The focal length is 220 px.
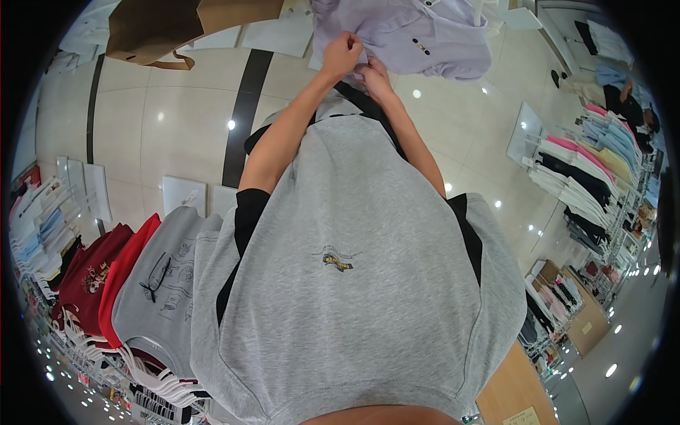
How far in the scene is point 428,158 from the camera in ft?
1.34

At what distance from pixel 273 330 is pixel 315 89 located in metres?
0.38

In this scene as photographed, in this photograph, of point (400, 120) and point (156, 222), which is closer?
point (400, 120)

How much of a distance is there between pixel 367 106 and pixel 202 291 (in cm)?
45.2

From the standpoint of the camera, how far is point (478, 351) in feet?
0.50

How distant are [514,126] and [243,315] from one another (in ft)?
7.77

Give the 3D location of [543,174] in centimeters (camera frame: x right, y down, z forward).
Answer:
(173.9, -39.9, 124.0)

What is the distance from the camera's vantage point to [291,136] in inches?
13.65

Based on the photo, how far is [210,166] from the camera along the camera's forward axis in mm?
1231

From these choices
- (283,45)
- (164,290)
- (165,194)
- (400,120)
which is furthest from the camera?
(165,194)

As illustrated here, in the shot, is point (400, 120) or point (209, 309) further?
point (400, 120)

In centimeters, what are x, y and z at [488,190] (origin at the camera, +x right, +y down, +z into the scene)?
(139.4, -29.0, 173.1)

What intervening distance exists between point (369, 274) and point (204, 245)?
0.27 meters

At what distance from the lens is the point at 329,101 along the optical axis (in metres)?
0.43

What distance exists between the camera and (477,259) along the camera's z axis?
0.21m

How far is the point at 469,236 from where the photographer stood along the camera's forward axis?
0.750 ft

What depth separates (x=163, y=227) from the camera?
0.62m

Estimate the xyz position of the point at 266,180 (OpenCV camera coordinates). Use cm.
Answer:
(-12.0, -6.4, 32.5)

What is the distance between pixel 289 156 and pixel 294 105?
94 mm

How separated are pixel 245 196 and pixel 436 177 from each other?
0.35 m

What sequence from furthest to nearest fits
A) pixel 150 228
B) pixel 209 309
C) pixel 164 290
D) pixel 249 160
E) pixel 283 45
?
pixel 283 45
pixel 150 228
pixel 164 290
pixel 249 160
pixel 209 309

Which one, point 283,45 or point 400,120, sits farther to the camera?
point 283,45

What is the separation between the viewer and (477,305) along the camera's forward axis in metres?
0.17
